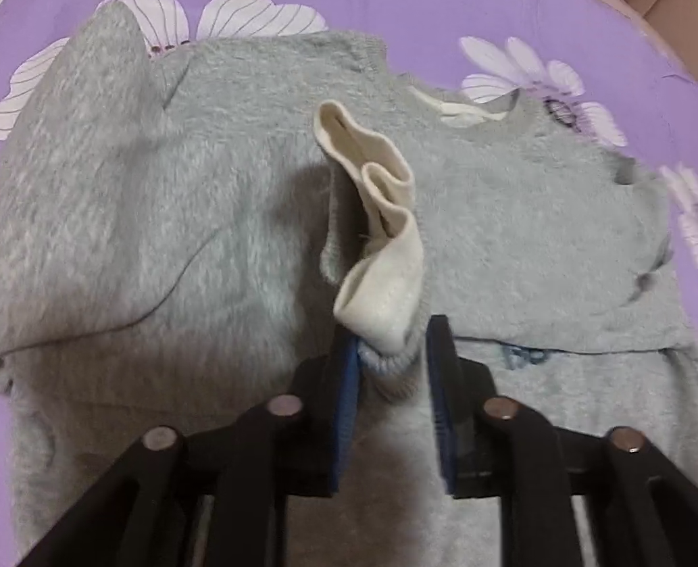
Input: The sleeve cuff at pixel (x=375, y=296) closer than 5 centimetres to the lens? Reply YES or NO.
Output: NO
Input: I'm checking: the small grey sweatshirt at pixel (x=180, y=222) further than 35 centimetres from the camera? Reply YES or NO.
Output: NO
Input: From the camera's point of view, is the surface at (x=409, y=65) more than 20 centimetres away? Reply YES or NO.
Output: YES
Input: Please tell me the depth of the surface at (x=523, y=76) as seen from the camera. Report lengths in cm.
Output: 35.0 centimetres
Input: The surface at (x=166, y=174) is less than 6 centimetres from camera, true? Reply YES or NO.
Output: NO
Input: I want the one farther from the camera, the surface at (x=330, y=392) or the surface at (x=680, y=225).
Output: the surface at (x=680, y=225)
